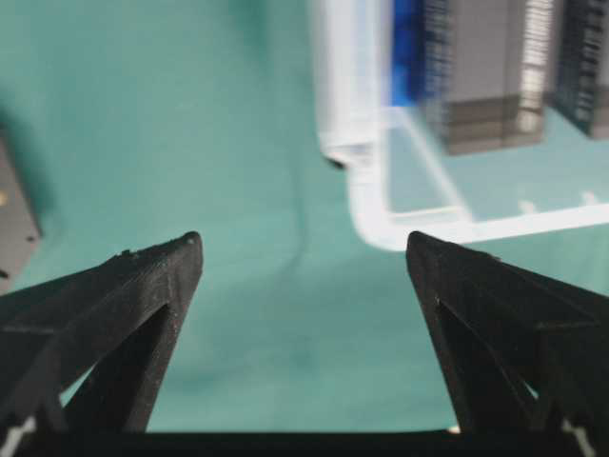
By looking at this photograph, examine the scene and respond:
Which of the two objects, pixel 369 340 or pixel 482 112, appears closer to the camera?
pixel 482 112

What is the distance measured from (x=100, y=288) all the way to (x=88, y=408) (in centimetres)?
2.9

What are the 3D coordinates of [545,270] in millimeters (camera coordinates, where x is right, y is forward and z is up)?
(206, 497, -39)

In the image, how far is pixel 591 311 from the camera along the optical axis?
98mm

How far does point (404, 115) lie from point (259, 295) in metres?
0.19

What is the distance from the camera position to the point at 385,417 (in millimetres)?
573

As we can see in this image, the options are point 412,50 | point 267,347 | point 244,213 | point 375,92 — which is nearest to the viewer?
point 375,92

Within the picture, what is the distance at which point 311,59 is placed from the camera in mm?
396

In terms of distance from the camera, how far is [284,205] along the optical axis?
451 millimetres

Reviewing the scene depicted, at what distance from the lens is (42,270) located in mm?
466

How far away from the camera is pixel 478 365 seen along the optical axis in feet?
0.43

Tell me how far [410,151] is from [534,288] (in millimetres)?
255

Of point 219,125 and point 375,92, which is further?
point 219,125

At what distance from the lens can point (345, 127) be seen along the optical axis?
259 mm

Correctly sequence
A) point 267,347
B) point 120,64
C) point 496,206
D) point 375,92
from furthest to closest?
1. point 267,347
2. point 120,64
3. point 496,206
4. point 375,92

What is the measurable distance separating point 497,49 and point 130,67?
22.6 cm

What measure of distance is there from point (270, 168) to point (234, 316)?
13.8 centimetres

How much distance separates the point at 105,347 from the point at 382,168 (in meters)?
0.18

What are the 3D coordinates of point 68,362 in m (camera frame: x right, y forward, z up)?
(-0.035, 0.095, -0.022)

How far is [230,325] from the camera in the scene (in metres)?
0.51

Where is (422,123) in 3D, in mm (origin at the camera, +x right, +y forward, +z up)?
(75, 354, 59)

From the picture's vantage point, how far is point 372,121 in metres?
0.26

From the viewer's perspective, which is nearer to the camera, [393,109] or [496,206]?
[496,206]
